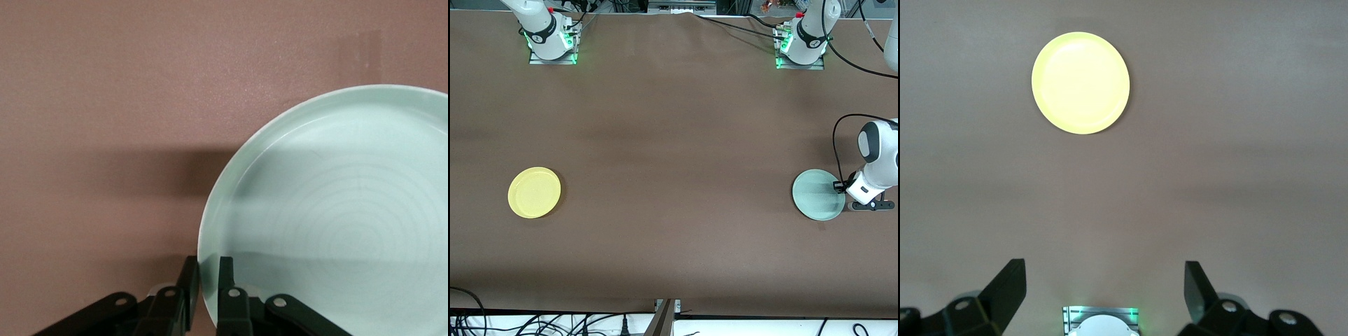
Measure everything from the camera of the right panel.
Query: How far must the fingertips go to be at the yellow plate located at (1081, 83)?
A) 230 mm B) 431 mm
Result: B
